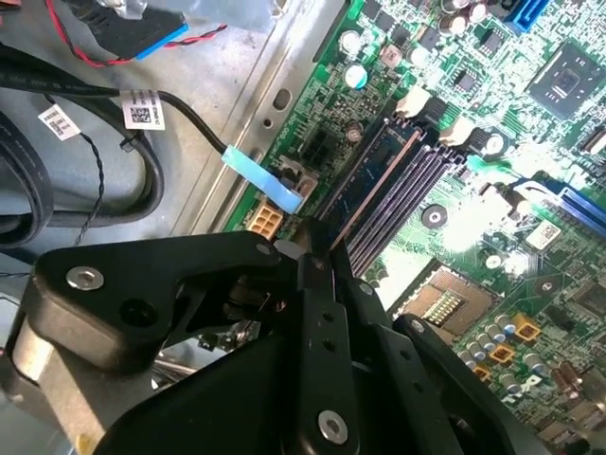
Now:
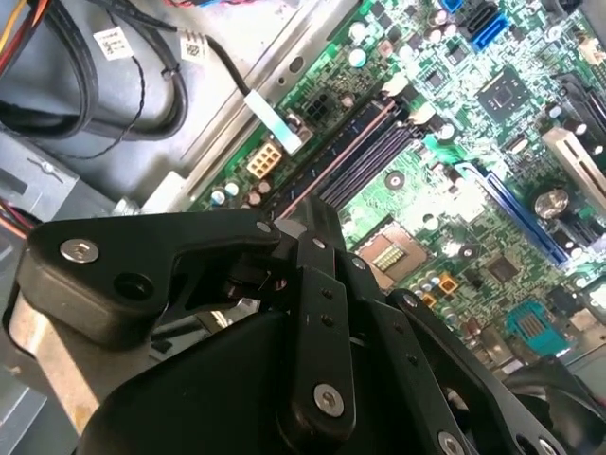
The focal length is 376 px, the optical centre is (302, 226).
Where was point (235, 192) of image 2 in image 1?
hidden
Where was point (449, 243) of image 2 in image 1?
[519, 278]
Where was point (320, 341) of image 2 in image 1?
on the gripper
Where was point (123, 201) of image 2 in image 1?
hidden
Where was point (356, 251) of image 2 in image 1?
[400, 308]
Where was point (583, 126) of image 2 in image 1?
out of view
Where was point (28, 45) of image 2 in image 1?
out of view
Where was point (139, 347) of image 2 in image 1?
on the gripper
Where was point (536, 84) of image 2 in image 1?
out of view
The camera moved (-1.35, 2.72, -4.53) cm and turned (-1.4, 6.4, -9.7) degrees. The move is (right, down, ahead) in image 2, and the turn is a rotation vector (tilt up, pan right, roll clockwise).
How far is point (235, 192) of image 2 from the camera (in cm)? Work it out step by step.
Match in image 1: hidden, so can't triangulate
Estimated depth ≈ 21.5 cm
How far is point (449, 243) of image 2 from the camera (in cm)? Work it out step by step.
Match in image 1: (519, 278)
Lens distortion: small
Corrected for the turn = (519, 278) rotated by (1.4, -6.4, 9.7) degrees = (455, 296)
Disparity in y = 296 - 243 = 53 px
Pixels from centre = 296 - 226 = 70 px
Depth = (focal length * move down - pixels from centre * move ahead) / disparity = (376 * 2.72 - 70 * (-4.53)) / 53 = (1022.72 - (-317.1)) / 53 = 1339.82 / 53 = 25.3 cm
